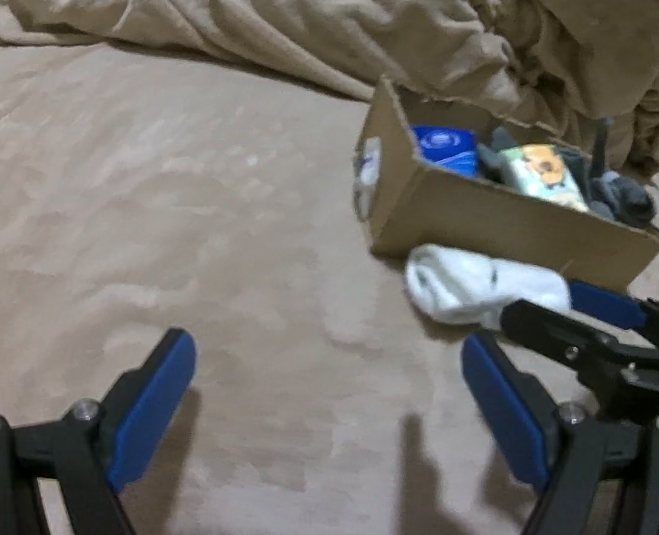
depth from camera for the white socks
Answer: The camera is 17.3 centimeters from the white socks.
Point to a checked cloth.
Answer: This photo doesn't show any checked cloth.
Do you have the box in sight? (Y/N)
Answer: Y
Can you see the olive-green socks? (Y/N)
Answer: N
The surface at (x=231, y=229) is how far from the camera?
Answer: The camera is 19.8 centimeters from the surface at (x=231, y=229).
